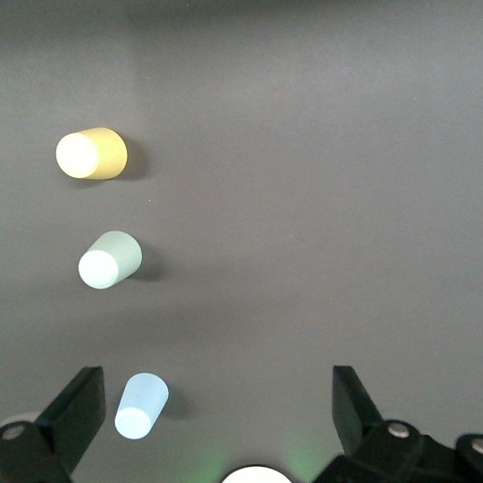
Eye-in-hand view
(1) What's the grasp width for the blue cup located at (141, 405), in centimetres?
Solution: About 7.0cm
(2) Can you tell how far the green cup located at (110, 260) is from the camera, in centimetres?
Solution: About 52.7cm
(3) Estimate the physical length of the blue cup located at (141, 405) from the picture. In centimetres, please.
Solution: About 10.6cm
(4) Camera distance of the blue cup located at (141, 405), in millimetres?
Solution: About 603mm
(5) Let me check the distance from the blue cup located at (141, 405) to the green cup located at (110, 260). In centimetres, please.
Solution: About 24.2cm
